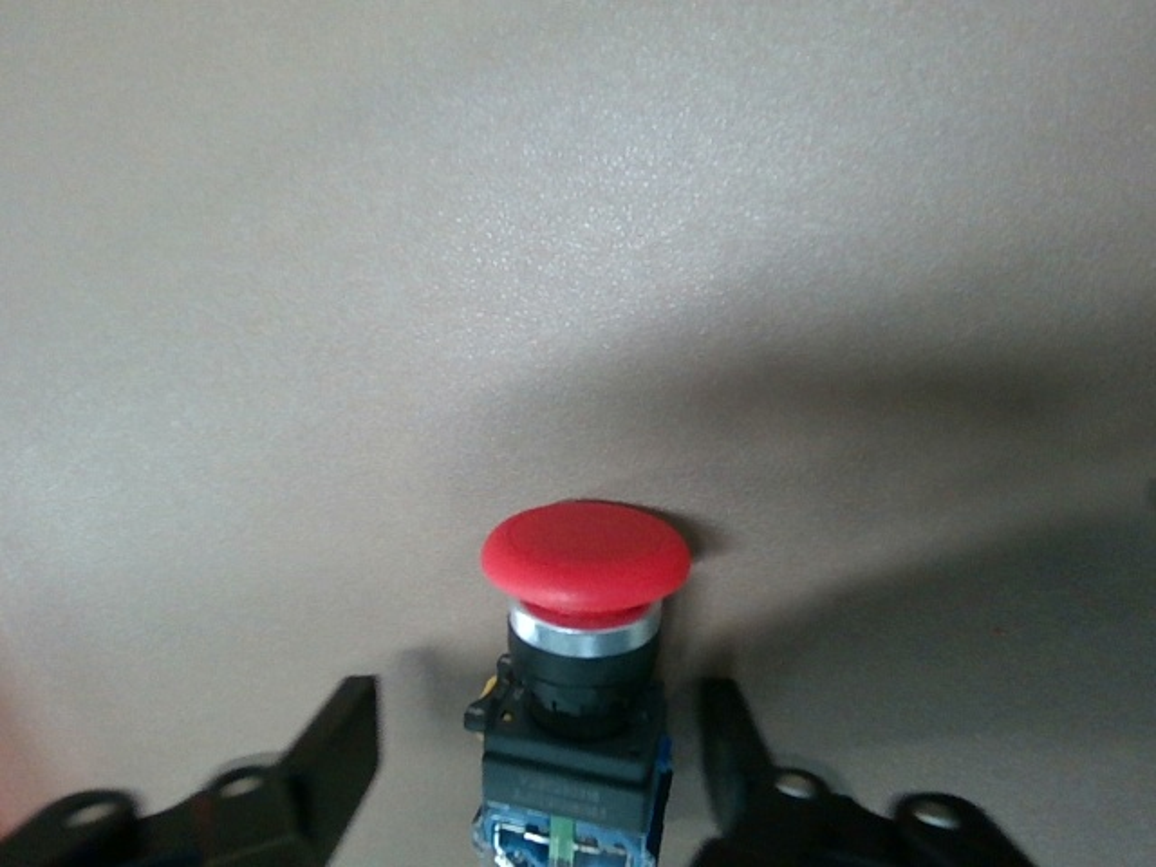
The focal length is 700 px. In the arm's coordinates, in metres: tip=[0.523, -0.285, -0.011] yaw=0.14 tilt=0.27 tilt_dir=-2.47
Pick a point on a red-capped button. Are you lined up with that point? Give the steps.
Red-capped button: at (587, 564)
Going straight down, the gripper lands at: (539, 706)
Offset right in the image ≈ 0.018 m
Offset up in the image ≈ 0.048 m
Image right, in the arm's axes = (cos(yaw), sin(yaw)) = (cos(0.14), sin(0.14)) = (0.990, 0.140)
Image up, in the arm's axes = (-sin(yaw), cos(yaw)) = (-0.140, 0.990)
Move = offset right × image right + offset up × image up = 0.018 × (0.990, 0.140) + 0.048 × (-0.140, 0.990) = (0.011, 0.050) m
Goal = tip + move = (0.523, -0.285) + (0.011, 0.050) = (0.534, -0.235) m
Distance to move = √(0.011² + 0.050²) = 0.051 m
Lined up (within 0.02 m)? 0.051 ≥ 0.02, so no
